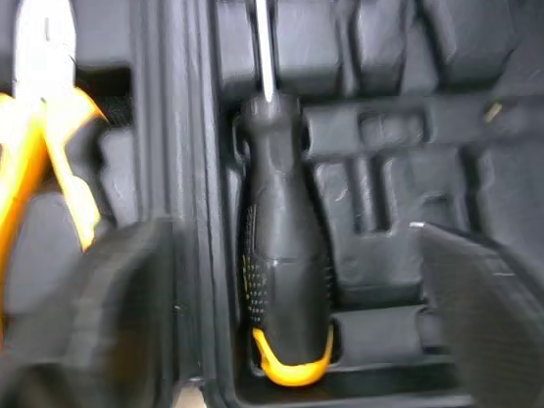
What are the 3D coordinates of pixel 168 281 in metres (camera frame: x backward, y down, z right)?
(-0.091, 0.019, -0.025)

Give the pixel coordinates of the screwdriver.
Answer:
[281,266]

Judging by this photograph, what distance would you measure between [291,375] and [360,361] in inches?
0.84

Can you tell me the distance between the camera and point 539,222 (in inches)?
4.57

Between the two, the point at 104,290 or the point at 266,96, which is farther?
the point at 266,96

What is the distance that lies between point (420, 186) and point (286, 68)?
0.187 feet

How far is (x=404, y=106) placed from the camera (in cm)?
12.8

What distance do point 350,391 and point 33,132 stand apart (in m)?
0.12

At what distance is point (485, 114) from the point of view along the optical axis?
0.415 feet

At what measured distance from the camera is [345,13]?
133 mm

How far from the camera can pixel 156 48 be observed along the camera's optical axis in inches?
4.77

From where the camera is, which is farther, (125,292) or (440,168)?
(440,168)

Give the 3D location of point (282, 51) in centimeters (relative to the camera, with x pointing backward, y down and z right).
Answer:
(-12.6, -5.0, 0.3)

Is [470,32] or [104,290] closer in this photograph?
[104,290]

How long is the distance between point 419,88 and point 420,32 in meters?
0.02

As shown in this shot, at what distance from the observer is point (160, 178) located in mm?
111

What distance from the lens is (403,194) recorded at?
12.1cm

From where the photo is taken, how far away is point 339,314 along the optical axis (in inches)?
4.45
